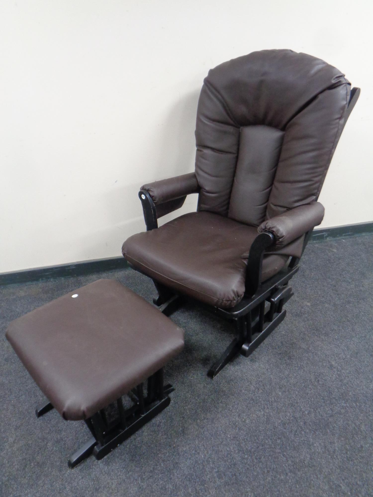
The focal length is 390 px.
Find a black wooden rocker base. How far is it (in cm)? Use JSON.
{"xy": [119, 419], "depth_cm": 113.2}
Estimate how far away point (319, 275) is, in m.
1.84
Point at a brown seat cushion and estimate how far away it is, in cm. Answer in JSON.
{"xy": [93, 346], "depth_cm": 103.3}
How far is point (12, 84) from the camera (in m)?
1.38
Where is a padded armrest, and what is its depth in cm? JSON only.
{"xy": [293, 222], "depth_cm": 114.9}
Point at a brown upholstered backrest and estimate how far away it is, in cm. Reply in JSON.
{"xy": [267, 133], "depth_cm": 139.3}
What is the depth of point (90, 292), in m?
1.21
